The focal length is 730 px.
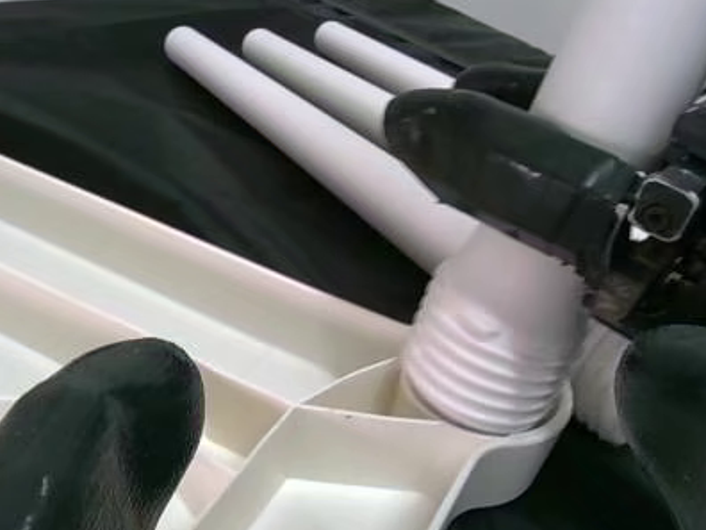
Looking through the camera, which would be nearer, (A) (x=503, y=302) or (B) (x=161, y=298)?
(A) (x=503, y=302)

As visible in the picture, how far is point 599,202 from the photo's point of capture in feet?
0.545

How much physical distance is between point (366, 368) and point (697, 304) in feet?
0.338

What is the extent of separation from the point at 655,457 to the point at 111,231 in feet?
0.793

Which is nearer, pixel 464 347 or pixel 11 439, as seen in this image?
pixel 11 439

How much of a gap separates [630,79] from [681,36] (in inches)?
0.55

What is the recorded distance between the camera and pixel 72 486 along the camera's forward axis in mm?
63

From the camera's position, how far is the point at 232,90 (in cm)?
45.2

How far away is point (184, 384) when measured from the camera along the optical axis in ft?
0.303

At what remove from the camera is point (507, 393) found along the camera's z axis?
8.55 inches

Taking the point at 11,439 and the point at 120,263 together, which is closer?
the point at 11,439

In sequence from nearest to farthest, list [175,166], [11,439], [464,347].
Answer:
[11,439], [464,347], [175,166]

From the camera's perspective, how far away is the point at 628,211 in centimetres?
16.4

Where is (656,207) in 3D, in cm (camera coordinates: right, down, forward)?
(6.6, -1.2, 15.9)

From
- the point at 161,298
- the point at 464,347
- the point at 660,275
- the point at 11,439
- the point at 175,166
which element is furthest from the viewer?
the point at 175,166

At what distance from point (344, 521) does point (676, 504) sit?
12.2 cm

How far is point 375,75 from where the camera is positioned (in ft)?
1.652

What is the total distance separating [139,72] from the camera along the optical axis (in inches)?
18.87

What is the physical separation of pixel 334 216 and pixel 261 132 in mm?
97

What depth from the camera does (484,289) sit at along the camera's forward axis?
0.702 ft

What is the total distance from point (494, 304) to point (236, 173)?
0.212 m

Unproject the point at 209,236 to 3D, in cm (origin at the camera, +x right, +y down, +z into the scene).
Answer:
(-6.5, -1.2, 32.9)

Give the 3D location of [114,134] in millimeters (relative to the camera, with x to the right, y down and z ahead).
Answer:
(-130, -70, 399)
